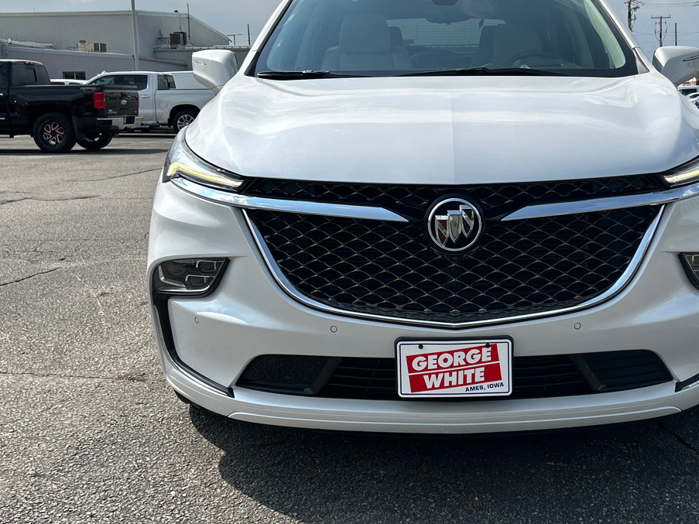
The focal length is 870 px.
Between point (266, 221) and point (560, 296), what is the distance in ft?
2.82

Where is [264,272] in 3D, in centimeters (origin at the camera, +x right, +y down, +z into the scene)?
(-24, 3, 249)

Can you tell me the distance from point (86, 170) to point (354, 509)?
1211 cm

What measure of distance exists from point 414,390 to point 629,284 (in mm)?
674

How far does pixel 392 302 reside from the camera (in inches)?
96.3

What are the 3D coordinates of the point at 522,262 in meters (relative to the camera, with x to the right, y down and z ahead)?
(0.49, 0.00, 2.40)

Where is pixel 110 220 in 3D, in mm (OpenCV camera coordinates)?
(-2183, -390, 8269)

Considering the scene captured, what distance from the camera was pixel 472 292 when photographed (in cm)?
241

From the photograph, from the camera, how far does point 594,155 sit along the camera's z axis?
2439 mm

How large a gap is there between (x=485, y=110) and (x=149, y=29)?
66.4m

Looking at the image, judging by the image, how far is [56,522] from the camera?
8.62 ft

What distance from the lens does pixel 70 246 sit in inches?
273

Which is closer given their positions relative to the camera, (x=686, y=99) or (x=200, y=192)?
(x=200, y=192)

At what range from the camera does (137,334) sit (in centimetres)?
445

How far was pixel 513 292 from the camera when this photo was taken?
95.0 inches

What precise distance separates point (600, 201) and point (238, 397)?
119 centimetres

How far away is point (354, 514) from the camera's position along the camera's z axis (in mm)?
2570

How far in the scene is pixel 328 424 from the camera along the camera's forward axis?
249 centimetres

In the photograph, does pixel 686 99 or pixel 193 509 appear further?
pixel 686 99

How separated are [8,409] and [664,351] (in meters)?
2.49
